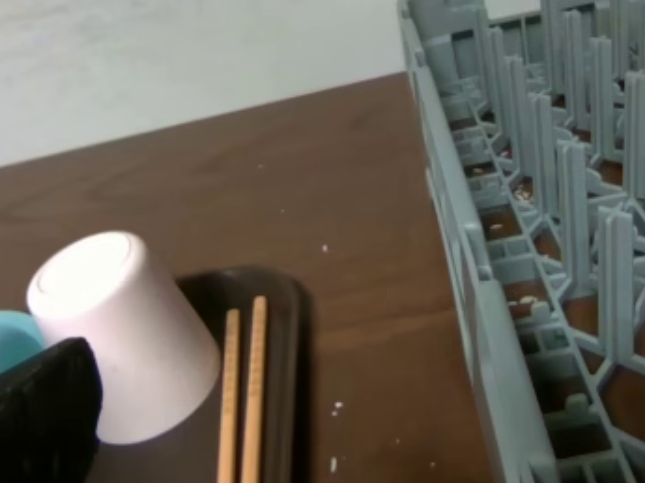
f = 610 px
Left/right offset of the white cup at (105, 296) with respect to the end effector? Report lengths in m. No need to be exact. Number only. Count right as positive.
-0.12

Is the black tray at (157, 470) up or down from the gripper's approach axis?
down

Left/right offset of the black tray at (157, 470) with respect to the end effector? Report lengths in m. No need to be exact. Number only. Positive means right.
-0.10

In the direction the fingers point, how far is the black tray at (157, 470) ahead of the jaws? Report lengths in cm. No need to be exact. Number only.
12

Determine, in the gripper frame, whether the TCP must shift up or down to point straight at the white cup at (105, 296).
down

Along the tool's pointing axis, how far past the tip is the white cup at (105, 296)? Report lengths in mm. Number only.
146

